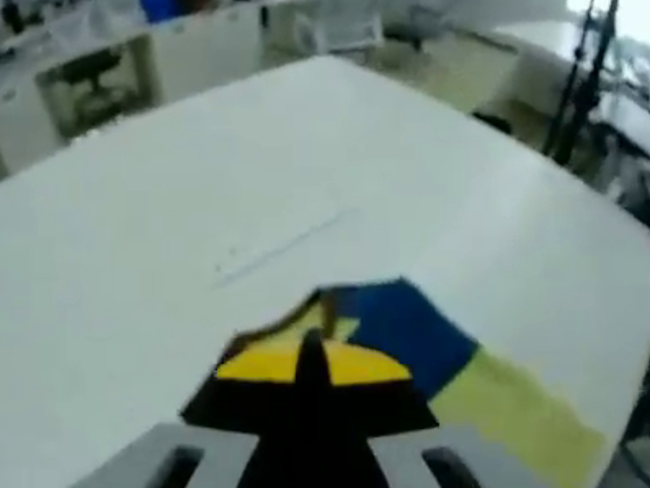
Taking depth into account, the garment at [492, 395] and the blue cloth at [404, 325] are 146 mm apart.
Taking depth into account, the spot at pixel [108, 90] and the spot at pixel [570, 364] are 3594 mm apart.
Taking depth into account, the spot at pixel [543, 124] and the spot at pixel [245, 139] are 2745 mm apart.
Taking depth into account, the spot at pixel [276, 115] and the spot at pixel [172, 0] are 1767 mm apart.
